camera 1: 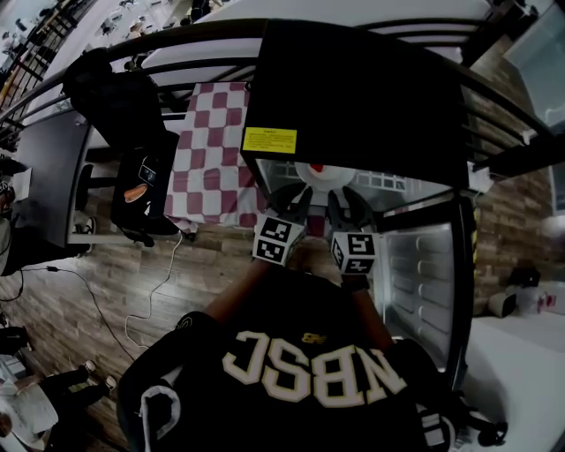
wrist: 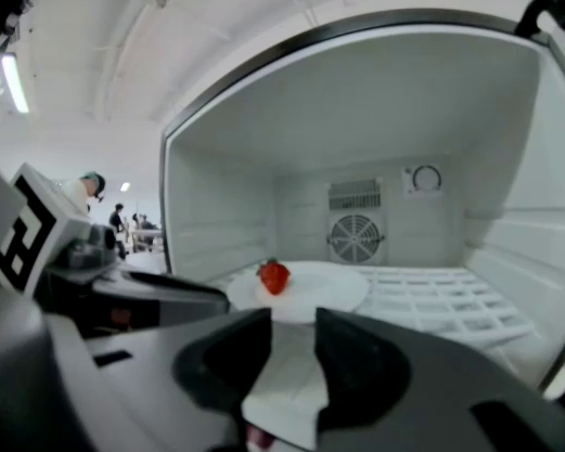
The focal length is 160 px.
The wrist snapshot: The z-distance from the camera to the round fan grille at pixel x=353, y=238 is 252 millimeters.
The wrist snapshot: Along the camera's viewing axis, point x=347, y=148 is 209 millimeters out.
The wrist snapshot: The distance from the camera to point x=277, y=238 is 343 millimeters.
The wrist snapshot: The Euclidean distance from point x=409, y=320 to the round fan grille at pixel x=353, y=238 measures 167 millimeters.
